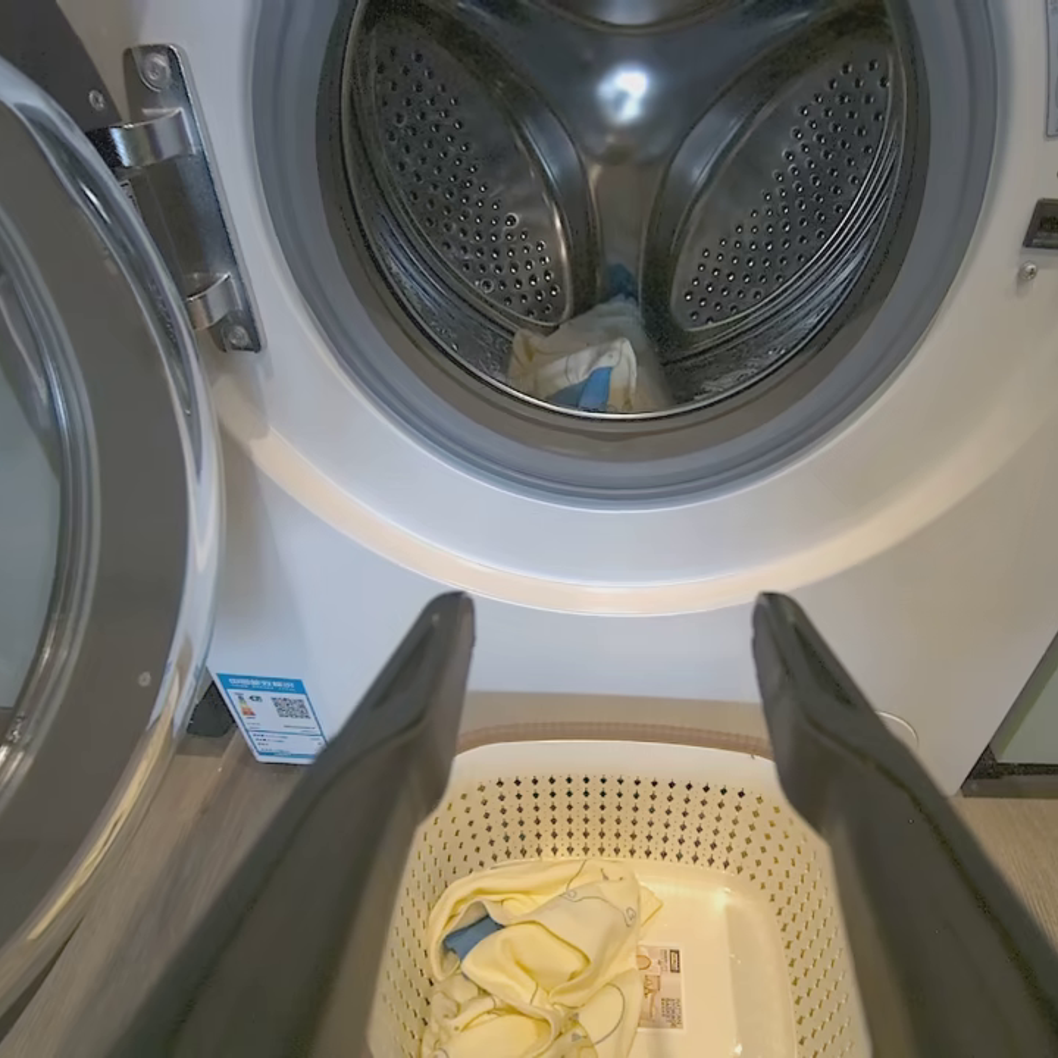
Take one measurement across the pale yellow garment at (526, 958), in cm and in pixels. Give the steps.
Real size ≈ 13.4 cm
Edges: (429, 958), (634, 958)
Size in the image = 634 − 429 = 205 px
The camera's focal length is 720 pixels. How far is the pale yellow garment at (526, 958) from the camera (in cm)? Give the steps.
Depth = focal length × real size / size in the image = 720 × 13.4 / 205 = 47.1 cm
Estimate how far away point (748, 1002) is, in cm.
49.9
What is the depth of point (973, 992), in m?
0.054
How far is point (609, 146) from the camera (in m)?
0.382
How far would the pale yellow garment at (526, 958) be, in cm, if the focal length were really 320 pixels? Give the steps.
Depth = focal length × real size / size in the image = 320 × 13.4 / 205 = 20.9 cm
